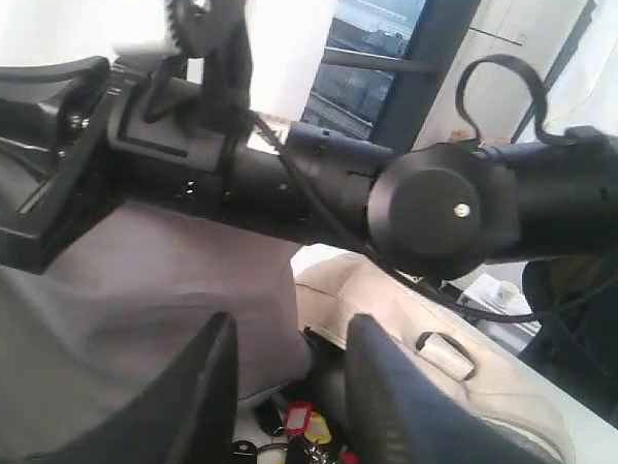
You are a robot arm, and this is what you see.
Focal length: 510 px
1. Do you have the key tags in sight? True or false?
True.
